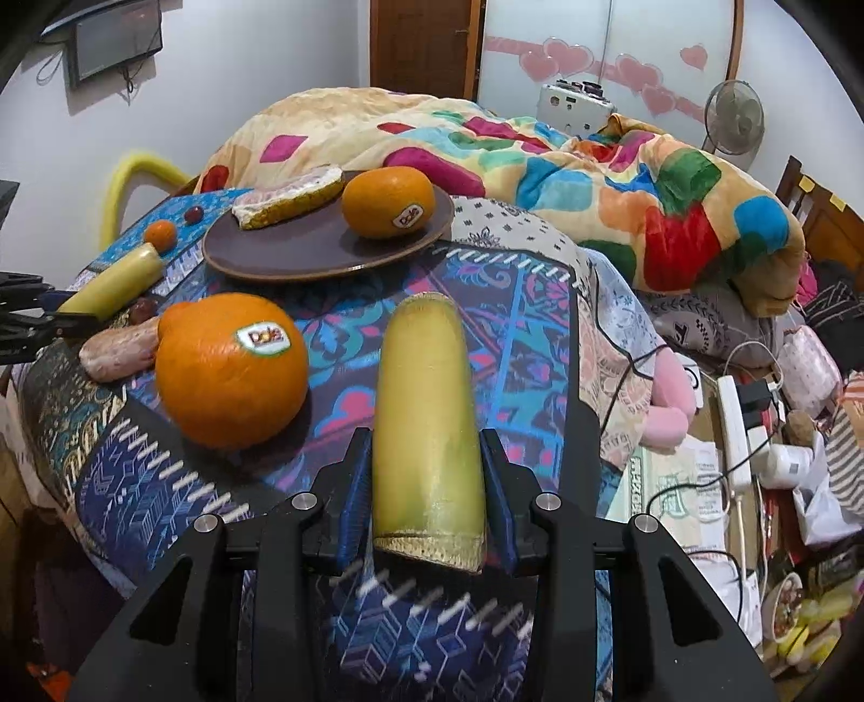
In the camera view, does sliding the large orange at pixel x=232, y=359 away from the yellow banana-like fruit at pixel x=427, y=471 mean moving it left or right?
Answer:
Left
Which would a vertical shutter slit moving right-to-left across the frame expose first, the yellow banana-like fruit at pixel x=427, y=471 or the large orange at pixel x=232, y=359?
Answer:
The yellow banana-like fruit
In a top-to-bottom list of what's in the photo, would the yellow banana-like fruit at pixel x=427, y=471 be placed ahead of the large orange at pixel x=232, y=359?
Answer:
No
Sorting by position in the frame with the highest in the image listed first, which of the yellow banana-like fruit at pixel x=427, y=471 or the large orange at pixel x=232, y=359 comes first?
Answer:
The large orange
